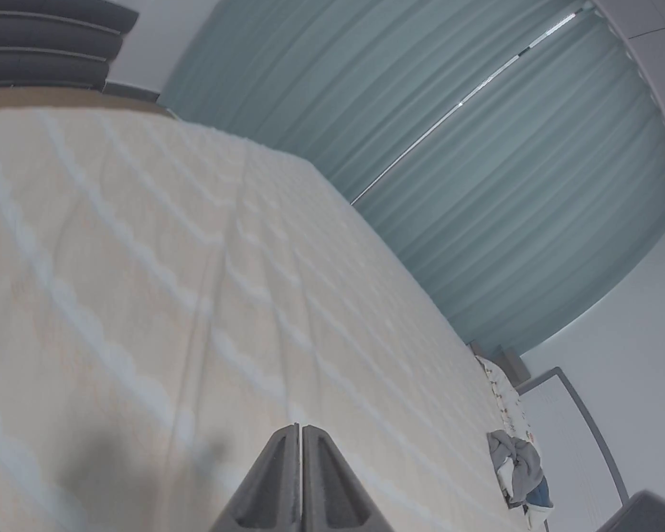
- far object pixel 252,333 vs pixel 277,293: pixel 277,293
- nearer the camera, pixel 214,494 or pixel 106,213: pixel 214,494
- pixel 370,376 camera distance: 30.5 cm
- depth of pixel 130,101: 119.9 cm
